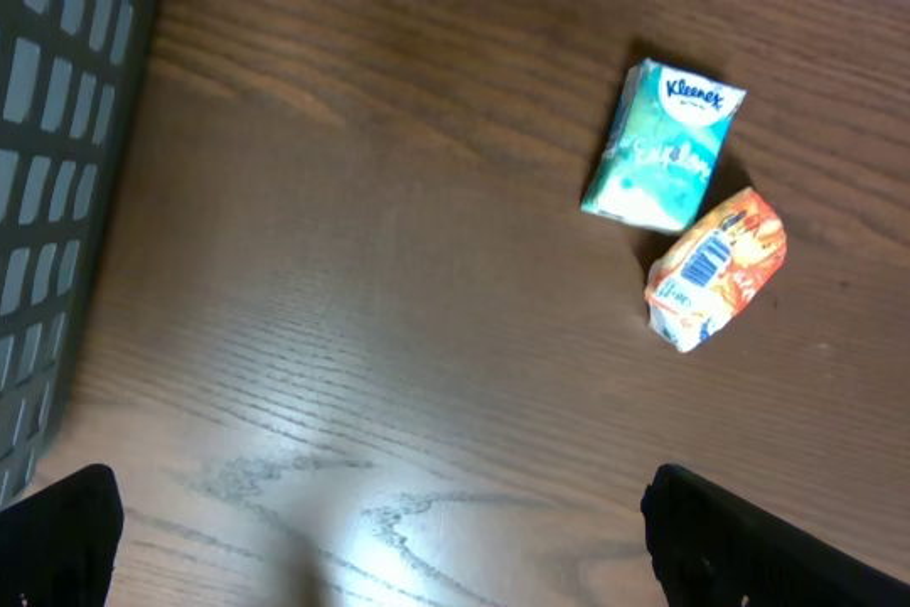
how far ahead of the gripper tips is the wipes packet seen at (715, 268) along its axis
Give it in millimeters.
Answer:
Roughly 170 mm.
To center the teal Kleenex pack seen at (678, 108) on the gripper's axis, what sideways and vertical motion is required (millimeters)?
Answer:
The offset is 144 mm to the right and 42 mm up.
Tell me which way, left or right, the TCP should go for the wipes packet seen at (715, 268).
Answer:
Right, that's it.
How far must the jaws travel forward to reach the level of the teal Kleenex pack seen at (678, 108) (millimeters)?
Answer:
Something like 203 mm.
